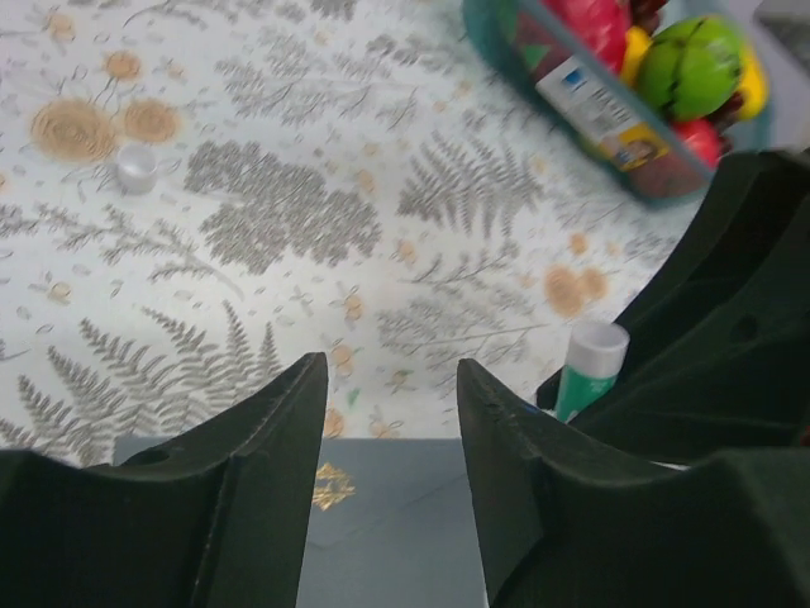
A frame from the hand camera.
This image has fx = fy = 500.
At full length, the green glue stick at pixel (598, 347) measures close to 3 cm.
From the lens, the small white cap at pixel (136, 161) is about 27 cm away.
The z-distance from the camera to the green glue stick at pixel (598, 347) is 17 cm.
